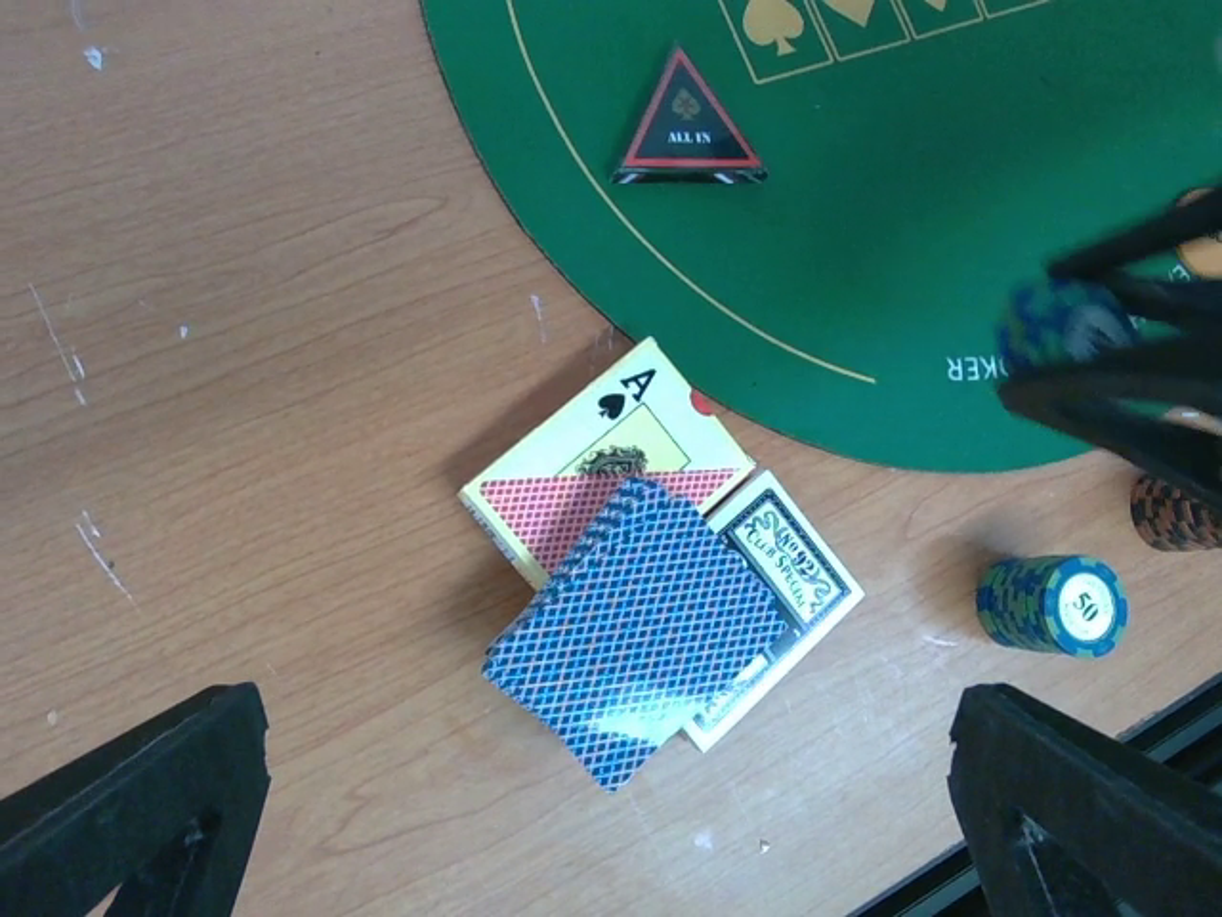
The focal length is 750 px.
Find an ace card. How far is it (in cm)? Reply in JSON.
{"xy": [638, 421], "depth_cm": 28.0}
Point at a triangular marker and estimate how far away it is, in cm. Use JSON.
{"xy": [690, 142], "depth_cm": 30.9}
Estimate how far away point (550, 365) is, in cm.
29.7
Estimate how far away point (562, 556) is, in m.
0.27
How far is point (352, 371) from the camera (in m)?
0.28
